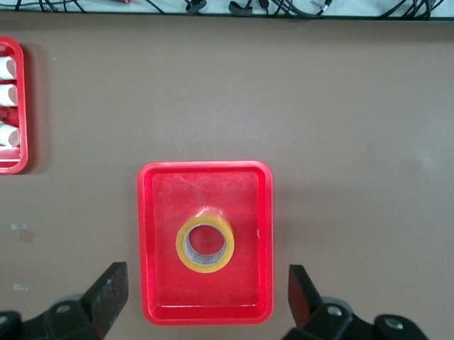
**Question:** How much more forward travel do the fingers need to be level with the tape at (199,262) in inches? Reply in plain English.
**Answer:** I'd say 13.9 inches.

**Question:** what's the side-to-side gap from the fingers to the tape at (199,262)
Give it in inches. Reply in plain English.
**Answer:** From here, 1.7 inches to the left.

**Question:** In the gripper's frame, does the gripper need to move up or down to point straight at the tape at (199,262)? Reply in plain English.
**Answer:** Move the gripper down.

